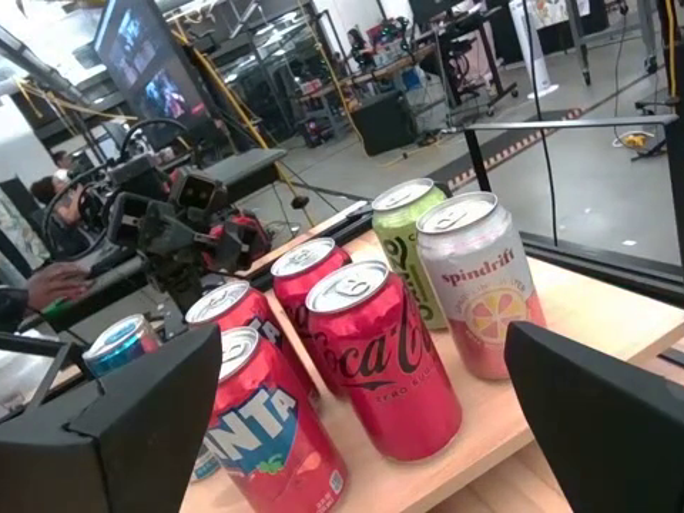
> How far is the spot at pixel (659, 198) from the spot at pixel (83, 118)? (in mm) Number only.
4327
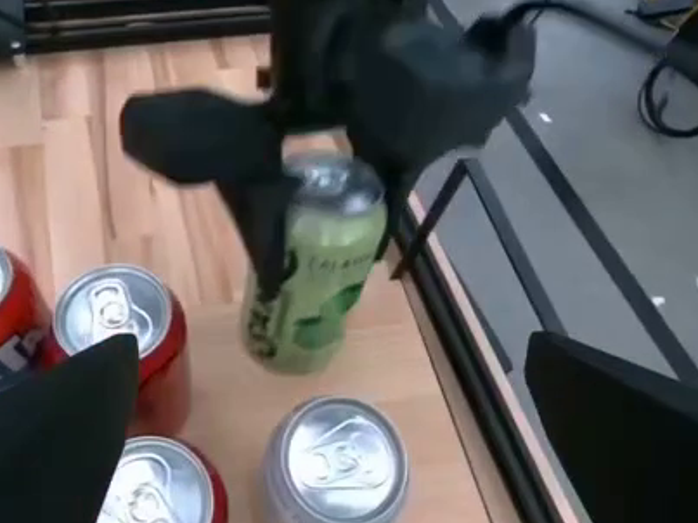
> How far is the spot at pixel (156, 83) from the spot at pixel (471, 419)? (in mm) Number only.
447
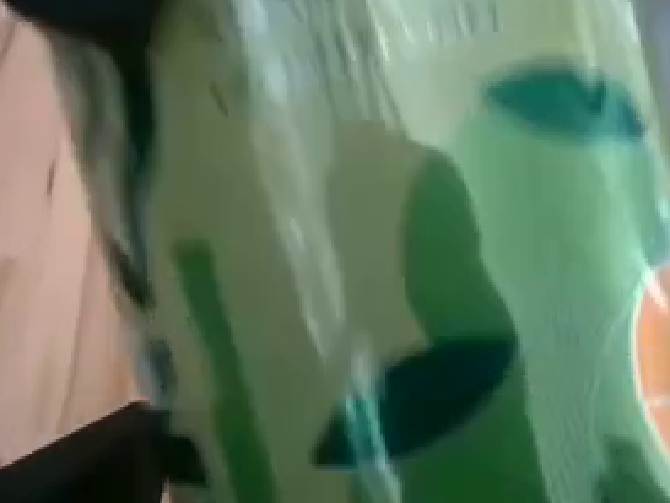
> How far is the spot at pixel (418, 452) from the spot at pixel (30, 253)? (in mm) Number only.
355
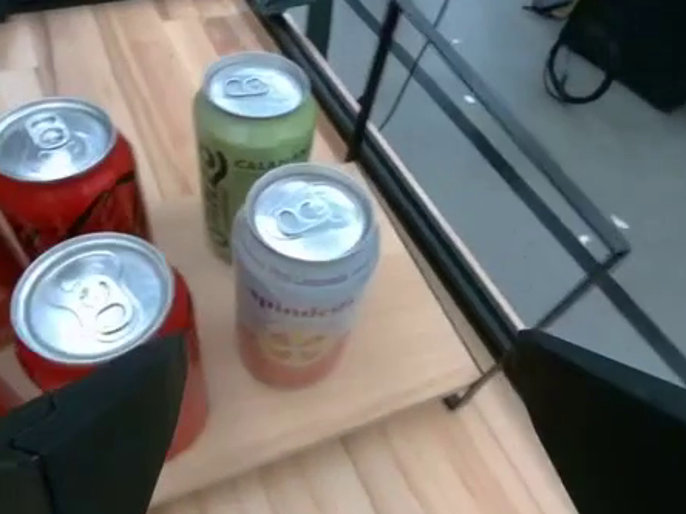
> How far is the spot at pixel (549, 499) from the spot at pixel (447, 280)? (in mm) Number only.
165
